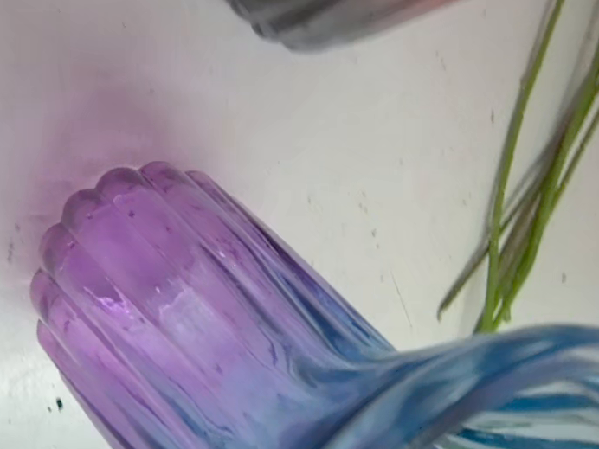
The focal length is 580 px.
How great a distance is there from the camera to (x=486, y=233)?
43.2 cm

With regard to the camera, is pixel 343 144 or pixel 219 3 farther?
pixel 343 144

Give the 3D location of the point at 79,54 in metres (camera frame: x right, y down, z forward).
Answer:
(-0.104, -0.074, 0.259)

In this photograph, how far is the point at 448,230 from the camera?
16.15 inches

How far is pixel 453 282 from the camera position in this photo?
0.422 metres

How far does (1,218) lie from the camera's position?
0.253 m

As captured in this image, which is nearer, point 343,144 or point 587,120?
point 343,144

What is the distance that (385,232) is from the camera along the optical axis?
1.249 ft

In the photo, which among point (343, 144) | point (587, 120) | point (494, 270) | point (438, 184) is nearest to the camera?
point (343, 144)

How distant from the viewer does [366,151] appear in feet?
1.181

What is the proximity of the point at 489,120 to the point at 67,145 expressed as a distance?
0.277 meters

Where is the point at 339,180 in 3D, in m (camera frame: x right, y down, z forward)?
(0.021, -0.024, 0.353)

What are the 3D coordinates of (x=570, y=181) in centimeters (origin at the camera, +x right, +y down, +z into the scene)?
(19.6, -2.9, 46.8)

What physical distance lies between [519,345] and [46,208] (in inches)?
9.19

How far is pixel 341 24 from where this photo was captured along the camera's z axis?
26.0 cm

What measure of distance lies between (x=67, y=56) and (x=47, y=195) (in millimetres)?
61

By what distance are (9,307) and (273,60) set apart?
0.181 metres

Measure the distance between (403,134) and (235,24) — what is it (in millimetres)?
128

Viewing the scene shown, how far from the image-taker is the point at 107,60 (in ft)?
0.875

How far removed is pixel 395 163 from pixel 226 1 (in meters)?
0.142

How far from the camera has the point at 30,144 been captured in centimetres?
25.4

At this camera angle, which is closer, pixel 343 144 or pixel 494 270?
pixel 343 144

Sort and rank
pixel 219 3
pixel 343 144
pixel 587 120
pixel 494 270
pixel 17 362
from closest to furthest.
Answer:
pixel 17 362 → pixel 219 3 → pixel 343 144 → pixel 494 270 → pixel 587 120
